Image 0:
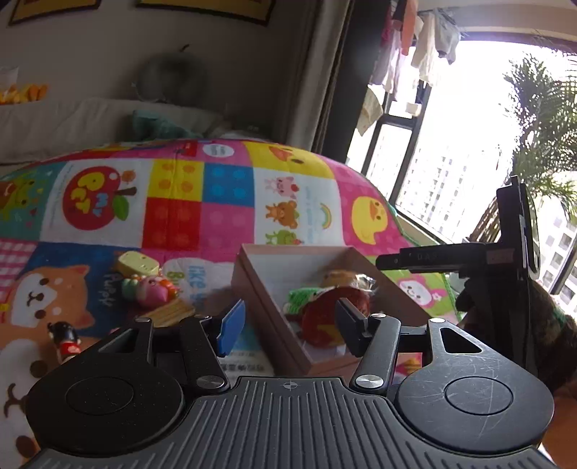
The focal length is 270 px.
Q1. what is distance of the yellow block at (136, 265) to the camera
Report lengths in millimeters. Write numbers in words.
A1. Three hundred five millimetres.

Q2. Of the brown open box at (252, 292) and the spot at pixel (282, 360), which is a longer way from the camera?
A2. The brown open box at (252, 292).

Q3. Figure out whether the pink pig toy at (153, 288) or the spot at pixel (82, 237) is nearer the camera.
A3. The pink pig toy at (153, 288).

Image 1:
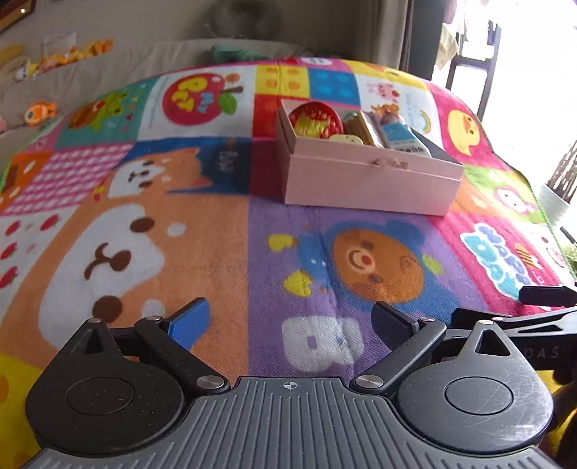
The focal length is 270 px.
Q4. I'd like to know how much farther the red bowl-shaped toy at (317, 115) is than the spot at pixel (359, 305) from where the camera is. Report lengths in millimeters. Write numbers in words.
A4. One hundred nine millimetres.

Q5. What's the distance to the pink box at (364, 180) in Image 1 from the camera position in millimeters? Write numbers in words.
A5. Two hundred forty-eight millimetres.

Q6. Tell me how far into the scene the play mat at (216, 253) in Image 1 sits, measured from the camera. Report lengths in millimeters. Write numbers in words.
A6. One hundred ninety-five millimetres.

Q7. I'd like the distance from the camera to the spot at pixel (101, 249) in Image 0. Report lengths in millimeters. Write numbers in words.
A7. Three hundred forty-two millimetres.

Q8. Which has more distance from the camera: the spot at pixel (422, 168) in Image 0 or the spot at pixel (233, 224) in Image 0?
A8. The spot at pixel (422, 168) in Image 0.

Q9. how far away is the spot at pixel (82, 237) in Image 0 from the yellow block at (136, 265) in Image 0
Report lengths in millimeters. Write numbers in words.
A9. One hundred fifty-one millimetres.

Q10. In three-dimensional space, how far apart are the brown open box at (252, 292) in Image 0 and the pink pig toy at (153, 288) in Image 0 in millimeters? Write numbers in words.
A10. One hundred eleven millimetres.

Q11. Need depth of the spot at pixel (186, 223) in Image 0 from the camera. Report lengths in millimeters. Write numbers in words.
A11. Four hundred thirty-five millimetres.

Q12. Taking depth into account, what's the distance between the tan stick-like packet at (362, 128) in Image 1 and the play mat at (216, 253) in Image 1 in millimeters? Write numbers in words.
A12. Two hundred eighteen millimetres.

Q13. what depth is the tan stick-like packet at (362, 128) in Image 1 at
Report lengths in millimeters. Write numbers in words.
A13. Two hundred eighty-nine millimetres.

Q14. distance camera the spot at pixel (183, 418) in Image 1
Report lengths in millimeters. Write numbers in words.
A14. Forty-eight millimetres.

